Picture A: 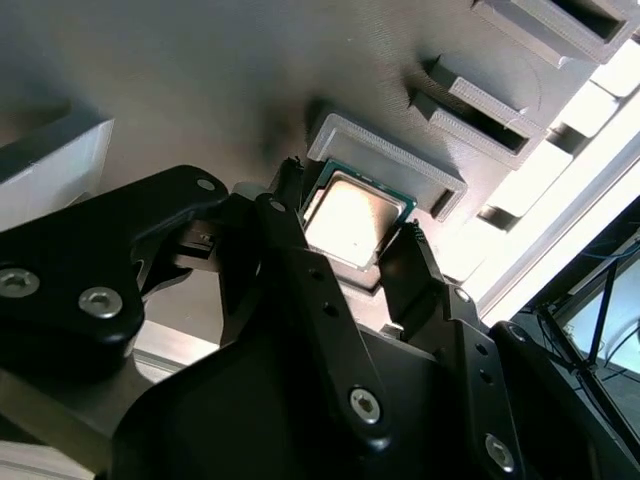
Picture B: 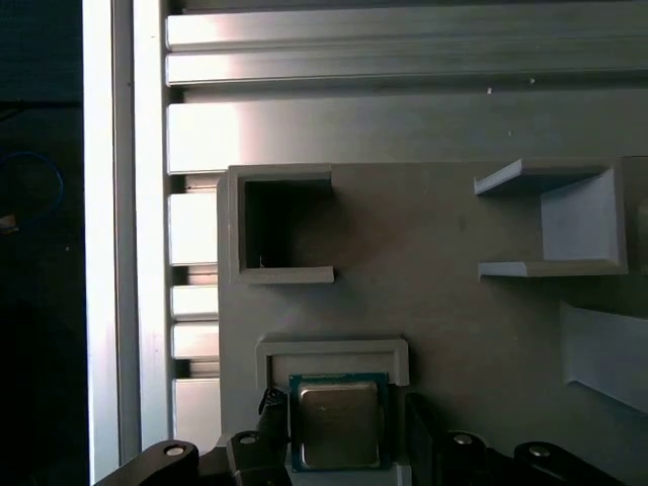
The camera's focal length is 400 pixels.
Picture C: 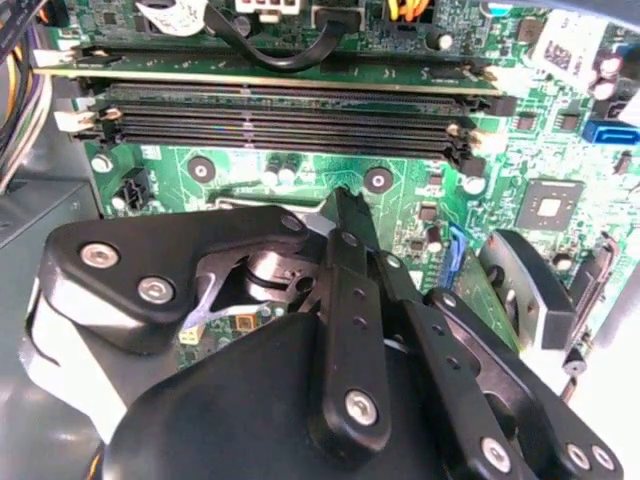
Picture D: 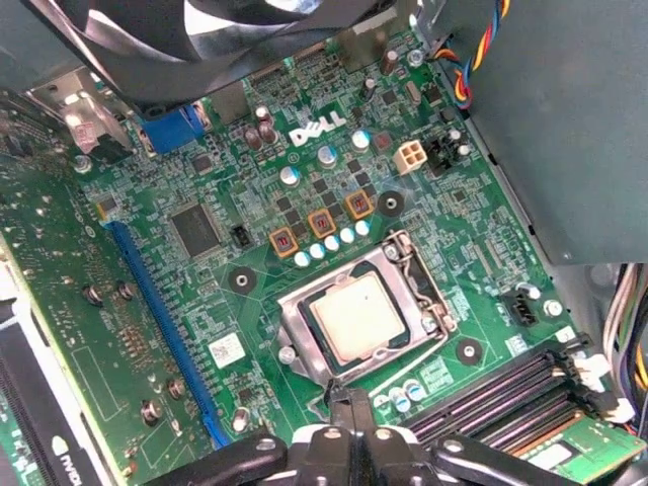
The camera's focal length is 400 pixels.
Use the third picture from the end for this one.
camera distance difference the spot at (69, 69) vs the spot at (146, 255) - 88.6 cm
